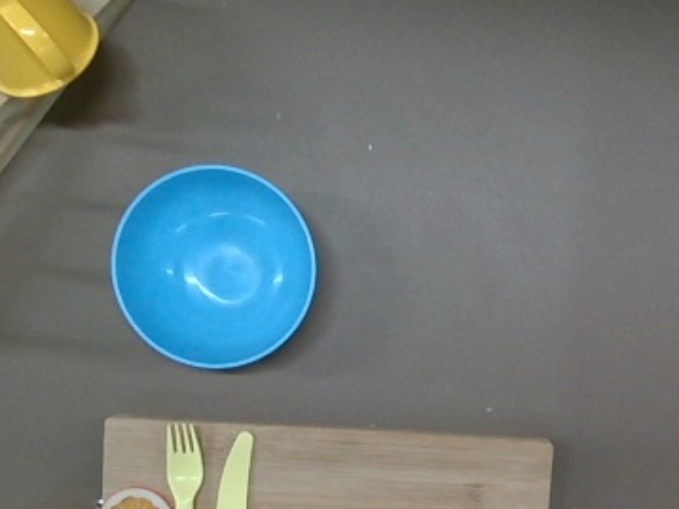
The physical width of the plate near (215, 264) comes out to 13.3 cm.
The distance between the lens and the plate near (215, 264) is 52.5 cm.
